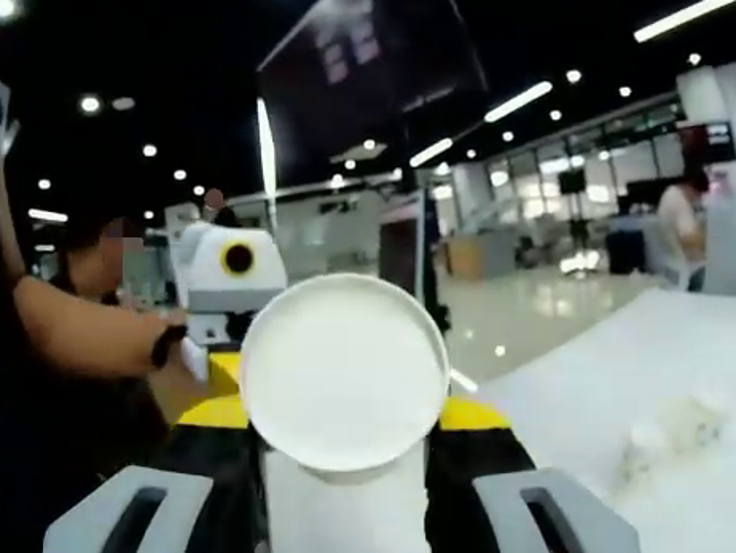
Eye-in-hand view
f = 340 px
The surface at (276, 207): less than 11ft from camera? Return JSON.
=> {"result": false}
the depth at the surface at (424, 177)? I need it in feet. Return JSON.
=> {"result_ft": 19.7}
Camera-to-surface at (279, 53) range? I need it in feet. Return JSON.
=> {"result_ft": 2.3}
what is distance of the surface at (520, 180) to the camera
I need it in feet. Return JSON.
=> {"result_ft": 17.2}
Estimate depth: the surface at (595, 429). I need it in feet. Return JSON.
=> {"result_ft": 1.3}
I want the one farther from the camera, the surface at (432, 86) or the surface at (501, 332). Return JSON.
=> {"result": "surface at (501, 332)"}
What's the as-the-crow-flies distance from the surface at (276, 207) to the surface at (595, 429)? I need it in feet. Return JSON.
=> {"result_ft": 21.8}
